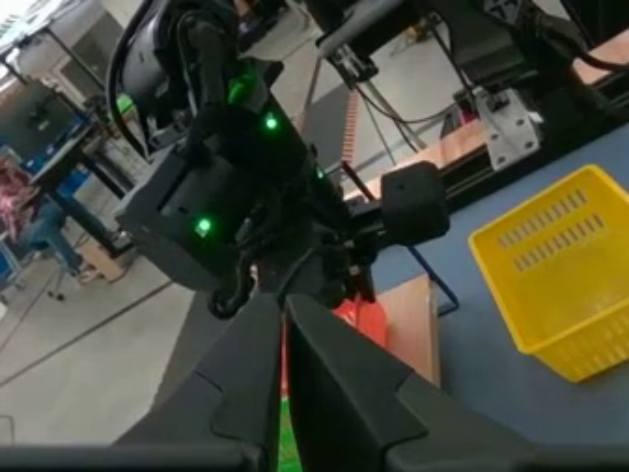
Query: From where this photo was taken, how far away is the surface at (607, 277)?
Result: 493 mm
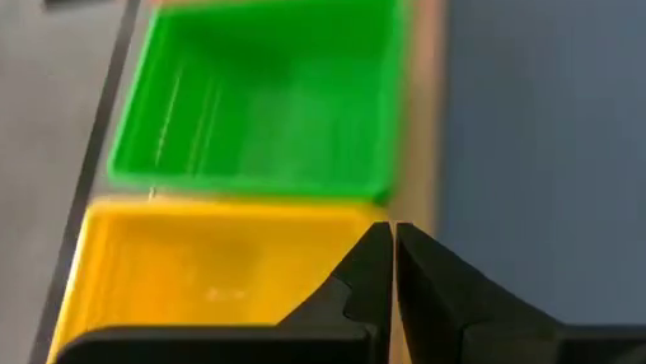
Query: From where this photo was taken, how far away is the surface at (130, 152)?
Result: 234 mm
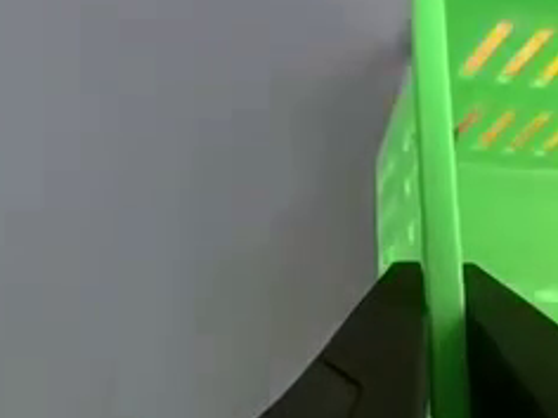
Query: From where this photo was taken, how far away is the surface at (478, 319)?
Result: 85 mm
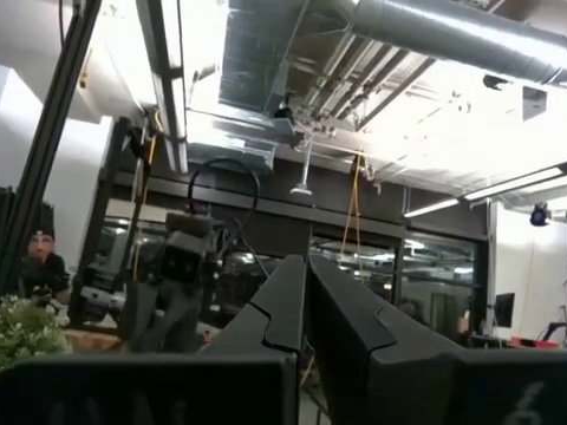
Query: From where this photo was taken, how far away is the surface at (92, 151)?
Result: 4135 mm
